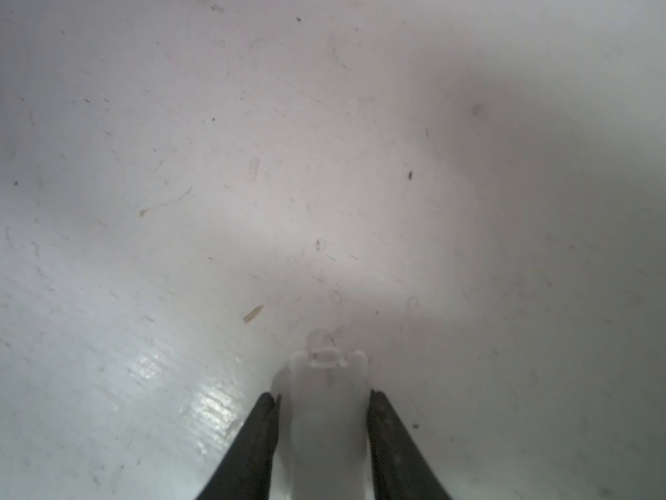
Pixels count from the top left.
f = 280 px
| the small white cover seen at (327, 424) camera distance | 97 millimetres |
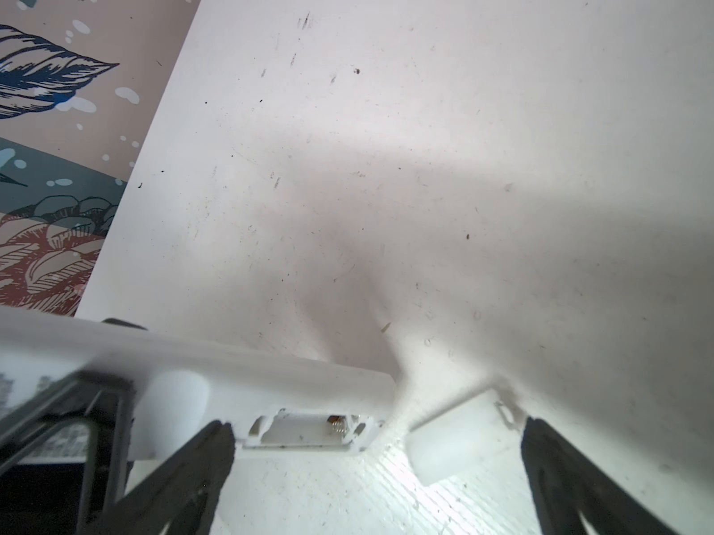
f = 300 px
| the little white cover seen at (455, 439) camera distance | 158 millimetres |
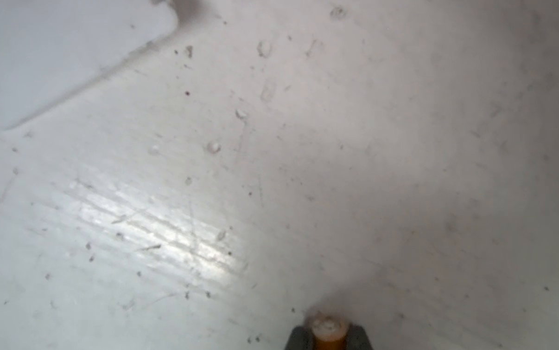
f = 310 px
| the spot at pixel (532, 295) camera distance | 90 millimetres |
